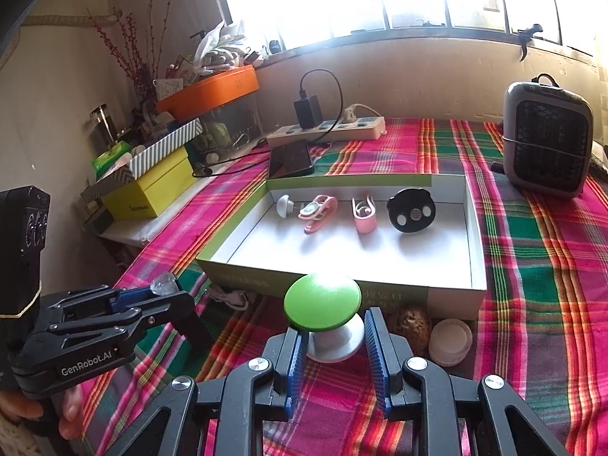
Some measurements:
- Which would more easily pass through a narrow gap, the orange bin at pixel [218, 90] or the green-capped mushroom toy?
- The green-capped mushroom toy
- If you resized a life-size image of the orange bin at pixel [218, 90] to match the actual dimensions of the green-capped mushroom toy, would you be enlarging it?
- No
